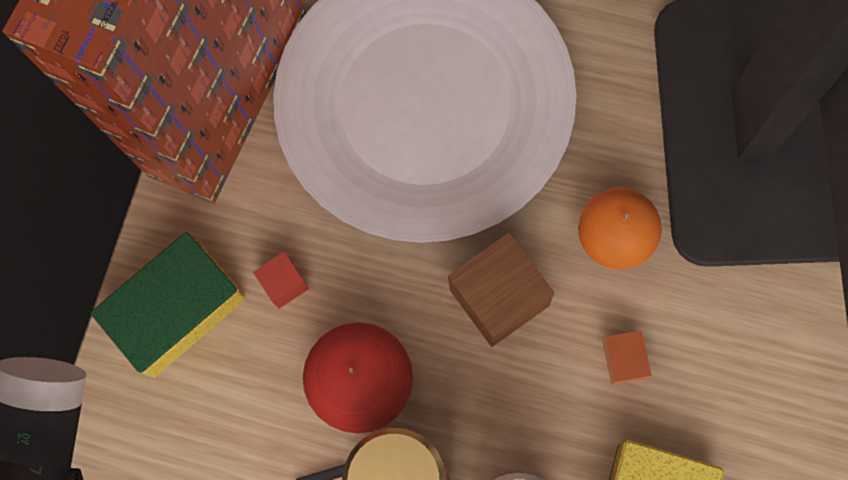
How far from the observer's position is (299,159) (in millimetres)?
841

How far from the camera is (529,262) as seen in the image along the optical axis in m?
0.776

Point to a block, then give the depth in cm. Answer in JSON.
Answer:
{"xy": [626, 357], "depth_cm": 78.9}

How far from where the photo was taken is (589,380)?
2.652ft

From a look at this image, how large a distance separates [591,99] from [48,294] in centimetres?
83.3

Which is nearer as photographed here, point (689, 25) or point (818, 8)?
point (818, 8)

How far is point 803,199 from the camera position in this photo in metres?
0.823

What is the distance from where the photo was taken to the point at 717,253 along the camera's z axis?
2.679 feet

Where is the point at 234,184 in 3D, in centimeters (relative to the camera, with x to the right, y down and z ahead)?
(-15.1, -4.4, 85.8)

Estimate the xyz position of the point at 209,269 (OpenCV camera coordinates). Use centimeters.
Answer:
(-16.0, 2.2, 80.3)

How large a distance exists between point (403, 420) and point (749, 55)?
39.5 cm

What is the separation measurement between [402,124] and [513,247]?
15.0 cm

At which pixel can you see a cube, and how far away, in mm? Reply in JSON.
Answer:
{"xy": [500, 289], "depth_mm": 772}

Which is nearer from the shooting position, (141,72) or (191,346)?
(141,72)

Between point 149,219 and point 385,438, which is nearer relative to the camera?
point 385,438

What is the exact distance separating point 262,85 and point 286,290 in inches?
6.64

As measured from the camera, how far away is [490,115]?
857 mm

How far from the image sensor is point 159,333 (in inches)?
31.23

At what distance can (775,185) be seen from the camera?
827 millimetres
